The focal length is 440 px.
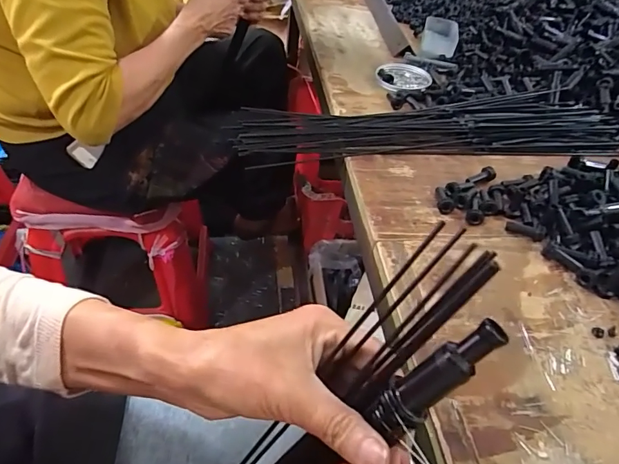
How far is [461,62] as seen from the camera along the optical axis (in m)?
0.740

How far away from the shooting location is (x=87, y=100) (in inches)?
22.30

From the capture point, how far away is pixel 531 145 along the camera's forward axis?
0.596 m

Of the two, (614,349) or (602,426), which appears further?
(614,349)

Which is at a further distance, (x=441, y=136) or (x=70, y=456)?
(x=441, y=136)

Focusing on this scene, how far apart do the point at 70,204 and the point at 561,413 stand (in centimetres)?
81.3

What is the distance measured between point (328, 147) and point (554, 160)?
0.309 m

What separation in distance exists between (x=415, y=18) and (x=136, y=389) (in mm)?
863

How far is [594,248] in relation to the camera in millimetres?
458

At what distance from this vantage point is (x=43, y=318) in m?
0.299

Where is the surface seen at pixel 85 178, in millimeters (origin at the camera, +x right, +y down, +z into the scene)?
(-386, -94, 739)

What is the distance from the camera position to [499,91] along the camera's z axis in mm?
679

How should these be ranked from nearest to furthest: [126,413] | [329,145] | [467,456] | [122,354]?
[122,354]
[467,456]
[126,413]
[329,145]

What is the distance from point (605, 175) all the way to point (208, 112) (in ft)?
2.069

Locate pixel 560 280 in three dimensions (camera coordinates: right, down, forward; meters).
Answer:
(0.249, 0.046, 0.444)

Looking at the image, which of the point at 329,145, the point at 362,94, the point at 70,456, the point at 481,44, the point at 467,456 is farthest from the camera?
the point at 481,44

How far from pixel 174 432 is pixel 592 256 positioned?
435 millimetres

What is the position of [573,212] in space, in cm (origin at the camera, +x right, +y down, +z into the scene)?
(29.0, -2.3, 48.5)

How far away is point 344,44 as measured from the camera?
0.781 metres

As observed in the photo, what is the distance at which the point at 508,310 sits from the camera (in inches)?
16.23

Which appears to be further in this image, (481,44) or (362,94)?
(481,44)

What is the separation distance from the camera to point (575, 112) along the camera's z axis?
63.9 cm

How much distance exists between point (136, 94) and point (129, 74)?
0.031 m
